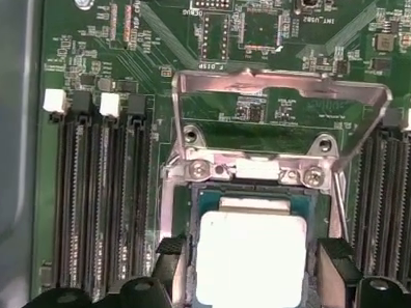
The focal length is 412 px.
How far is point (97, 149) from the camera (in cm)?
16.7
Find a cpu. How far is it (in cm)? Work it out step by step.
Position in the image: (249, 255)
Edge pixels: (196, 255), (305, 261)
Size in the image = √((305 - 196)² + (261 - 255)²) = 109 px
Real size ≈ 4.4 cm
Distance = focal length · real size / size in the image = 412 · 4.4 / 109 = 16.6 cm
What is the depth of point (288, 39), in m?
0.17
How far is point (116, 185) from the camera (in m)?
0.17
